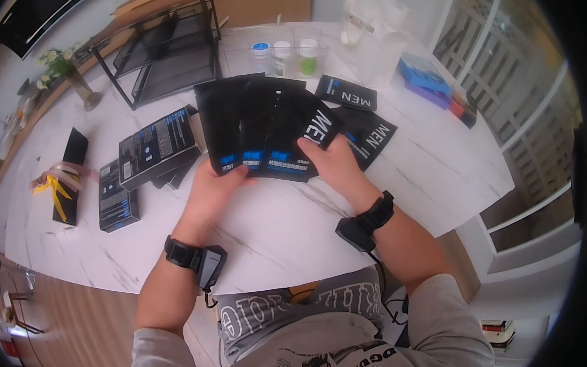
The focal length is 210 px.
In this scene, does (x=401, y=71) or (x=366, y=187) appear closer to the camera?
(x=366, y=187)

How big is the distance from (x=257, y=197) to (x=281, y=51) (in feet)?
1.168

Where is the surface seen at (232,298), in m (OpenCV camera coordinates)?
(-0.165, 0.331, 0.512)

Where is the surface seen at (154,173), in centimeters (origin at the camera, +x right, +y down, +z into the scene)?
(-24.3, -1.6, 30.9)

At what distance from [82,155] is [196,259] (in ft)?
1.834

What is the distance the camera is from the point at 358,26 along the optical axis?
1.342 feet

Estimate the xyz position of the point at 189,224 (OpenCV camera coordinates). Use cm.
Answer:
(-15.1, 6.2, 27.6)

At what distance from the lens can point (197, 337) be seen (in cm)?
92.3

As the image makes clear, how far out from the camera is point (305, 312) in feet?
1.595

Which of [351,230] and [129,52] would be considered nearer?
[351,230]

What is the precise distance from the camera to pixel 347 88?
0.514 meters

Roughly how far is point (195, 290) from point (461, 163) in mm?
715

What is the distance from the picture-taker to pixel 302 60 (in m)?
0.460

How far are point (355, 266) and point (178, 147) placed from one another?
37.5 cm

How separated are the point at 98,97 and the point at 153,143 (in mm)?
589

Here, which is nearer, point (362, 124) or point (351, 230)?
point (351, 230)

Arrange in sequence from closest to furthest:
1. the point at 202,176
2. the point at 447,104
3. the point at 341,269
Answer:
the point at 202,176
the point at 341,269
the point at 447,104

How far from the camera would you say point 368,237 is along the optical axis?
12.30 inches

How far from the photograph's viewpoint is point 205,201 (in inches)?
11.00

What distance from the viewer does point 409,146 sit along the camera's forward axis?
454 millimetres

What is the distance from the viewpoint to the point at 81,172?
37.6 cm

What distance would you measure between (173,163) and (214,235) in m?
0.145

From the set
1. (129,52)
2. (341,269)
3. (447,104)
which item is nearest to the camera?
(341,269)
